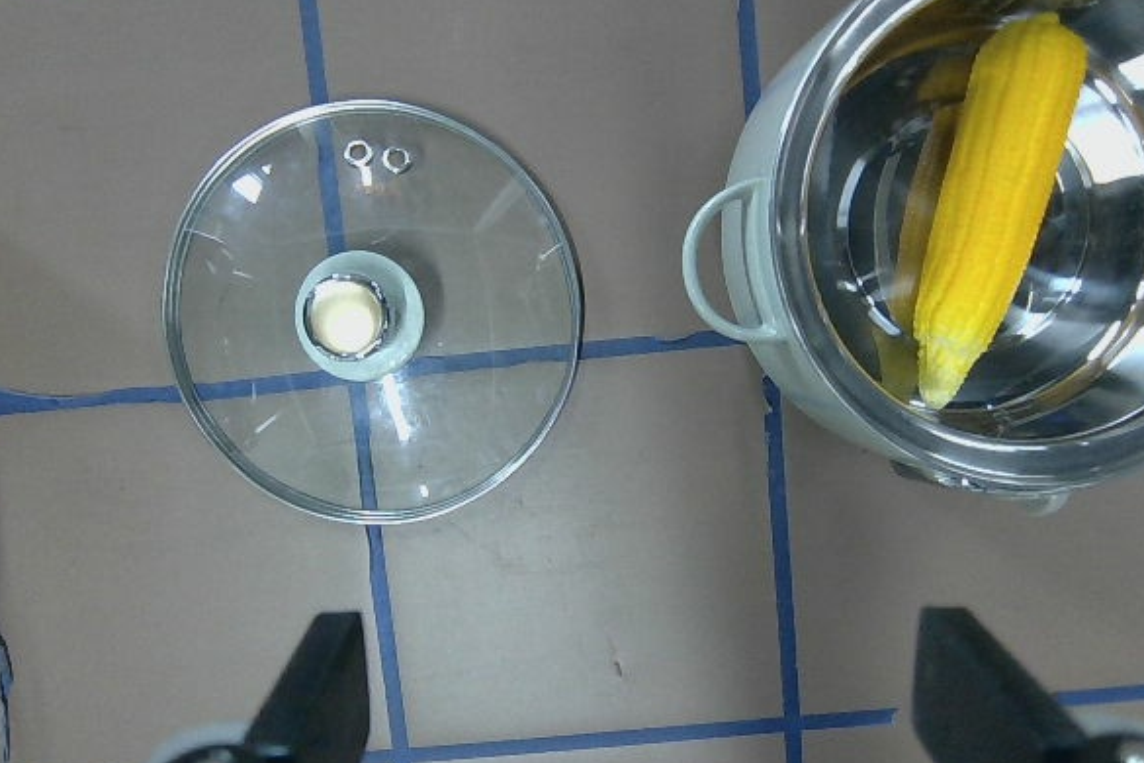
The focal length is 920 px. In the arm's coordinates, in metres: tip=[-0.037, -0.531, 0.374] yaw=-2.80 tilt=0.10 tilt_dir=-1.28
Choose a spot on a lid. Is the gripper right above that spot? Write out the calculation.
Lid: pixel (372, 306)
Spot straight below the gripper: (605, 412)
Offset right in the image ≈ -0.117 m
Offset up in the image ≈ 0.062 m
Image right, in the arm's axes = (cos(yaw), sin(yaw)) = (cos(-2.80), sin(-2.80)) = (-0.942, -0.335)
Image up, in the arm's axes = (-sin(yaw), cos(yaw)) = (0.335, -0.942)
Move = offset right · image right + offset up · image up = -0.117 · (-0.942, -0.335) + 0.062 · (0.335, -0.942) = (0.131, -0.019) m
Target = tip + move = (-0.037, -0.531) + (0.131, -0.019) = (0.094, -0.550) m
Distance to move = √(0.131² + (-0.019)²) = 0.132 m
Lined up (within 0.02 m)? 0.132 ≥ 0.02, so no
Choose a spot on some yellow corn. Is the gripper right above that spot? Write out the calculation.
Yellow corn: pixel (1029, 71)
Spot straight below the gripper: (605, 412)
Offset right in the image ≈ 0.191 m
Offset up in the image ≈ 0.162 m
Image right, in the arm's axes = (cos(yaw), sin(yaw)) = (cos(-2.80), sin(-2.80)) = (-0.942, -0.335)
Image up, in the arm's axes = (-sin(yaw), cos(yaw)) = (0.335, -0.942)
Move = offset right · image right + offset up · image up = 0.191 · (-0.942, -0.335) + 0.162 · (0.335, -0.942) = (-0.126, -0.217) m
Target = tip + move = (-0.037, -0.531) + (-0.126, -0.217) = (-0.163, -0.748) m
Distance to move = √((-0.126)² + (-0.217)²) = 0.251 m
Lined up (within 0.02 m)? 0.251 ≥ 0.02, so no
